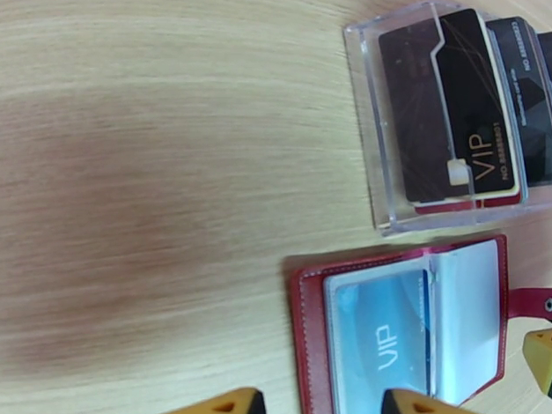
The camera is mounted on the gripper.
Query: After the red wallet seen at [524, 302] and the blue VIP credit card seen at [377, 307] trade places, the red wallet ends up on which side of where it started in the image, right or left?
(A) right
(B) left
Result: B
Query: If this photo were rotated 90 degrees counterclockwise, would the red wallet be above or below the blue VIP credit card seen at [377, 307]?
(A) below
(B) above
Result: B
